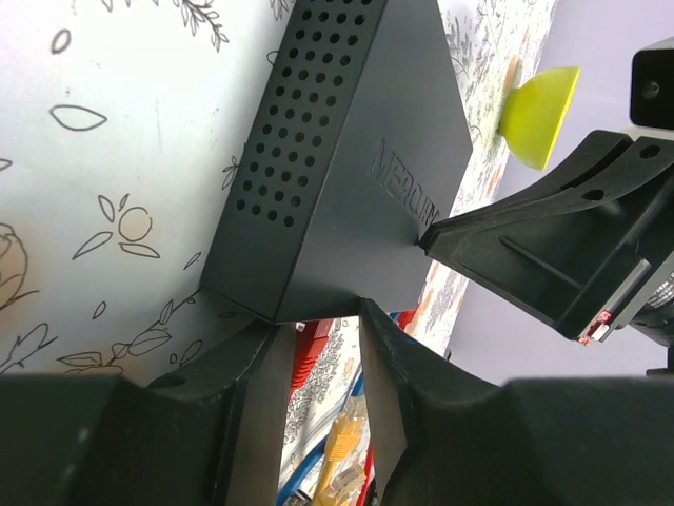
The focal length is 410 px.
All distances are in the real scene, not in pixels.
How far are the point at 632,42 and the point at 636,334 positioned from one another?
43.7cm

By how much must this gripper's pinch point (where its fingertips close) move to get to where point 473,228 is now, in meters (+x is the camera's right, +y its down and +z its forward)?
(0.068, -0.031, 0.040)

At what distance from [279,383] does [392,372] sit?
0.044 meters

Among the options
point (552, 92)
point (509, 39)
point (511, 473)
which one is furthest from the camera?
point (552, 92)

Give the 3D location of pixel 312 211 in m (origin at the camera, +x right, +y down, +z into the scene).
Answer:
(-0.004, -0.011, 0.097)

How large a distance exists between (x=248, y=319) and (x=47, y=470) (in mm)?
105

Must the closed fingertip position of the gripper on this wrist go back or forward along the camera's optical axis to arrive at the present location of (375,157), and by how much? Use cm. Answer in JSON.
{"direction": "back", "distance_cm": 3.1}

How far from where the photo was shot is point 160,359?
104 mm

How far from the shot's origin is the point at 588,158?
0.209 m

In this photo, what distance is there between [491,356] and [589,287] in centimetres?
64.8

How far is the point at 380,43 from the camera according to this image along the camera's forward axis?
0.099m

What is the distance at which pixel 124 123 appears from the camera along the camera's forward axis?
7.5 cm

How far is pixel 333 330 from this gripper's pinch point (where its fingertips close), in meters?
0.060

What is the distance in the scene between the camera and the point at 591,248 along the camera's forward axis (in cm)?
19.9

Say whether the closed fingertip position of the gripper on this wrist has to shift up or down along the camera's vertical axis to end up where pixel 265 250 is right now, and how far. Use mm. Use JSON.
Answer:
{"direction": "up", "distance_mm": 20}

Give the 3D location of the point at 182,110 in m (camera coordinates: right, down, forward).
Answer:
(-0.030, -0.030, 0.085)

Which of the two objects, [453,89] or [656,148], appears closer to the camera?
[453,89]

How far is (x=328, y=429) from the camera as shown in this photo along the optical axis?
10.06 inches

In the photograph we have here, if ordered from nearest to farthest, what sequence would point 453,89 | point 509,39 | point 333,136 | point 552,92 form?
1. point 333,136
2. point 453,89
3. point 509,39
4. point 552,92

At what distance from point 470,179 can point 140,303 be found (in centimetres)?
37.4

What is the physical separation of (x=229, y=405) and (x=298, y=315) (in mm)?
48

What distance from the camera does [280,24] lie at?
0.102 m

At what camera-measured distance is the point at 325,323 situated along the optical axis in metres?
0.151

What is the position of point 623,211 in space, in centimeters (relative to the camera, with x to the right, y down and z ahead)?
(13.9, -2.2, 19.3)

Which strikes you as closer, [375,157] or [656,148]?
[375,157]

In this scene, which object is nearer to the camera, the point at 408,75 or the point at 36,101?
the point at 36,101

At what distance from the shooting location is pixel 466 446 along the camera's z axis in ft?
0.150
